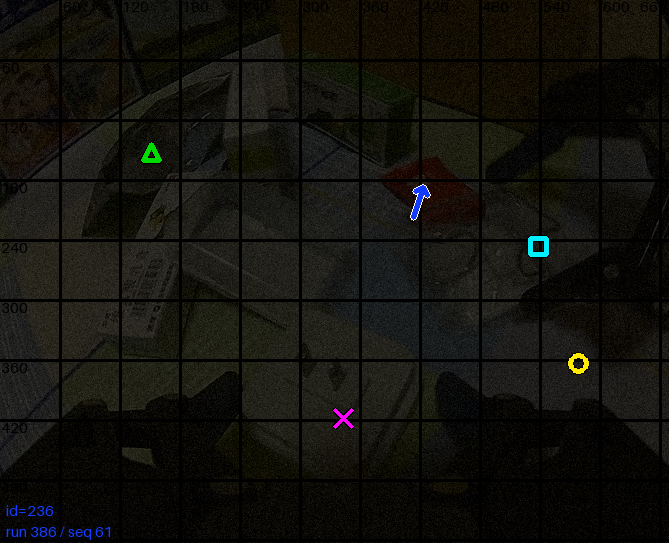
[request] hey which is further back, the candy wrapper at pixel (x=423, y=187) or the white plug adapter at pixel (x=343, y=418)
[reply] The candy wrapper
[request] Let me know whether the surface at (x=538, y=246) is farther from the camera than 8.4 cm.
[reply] Yes
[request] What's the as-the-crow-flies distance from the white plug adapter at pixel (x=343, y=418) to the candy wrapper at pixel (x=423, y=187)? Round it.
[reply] 15 cm
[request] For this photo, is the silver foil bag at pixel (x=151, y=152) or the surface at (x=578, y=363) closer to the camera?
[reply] The surface at (x=578, y=363)
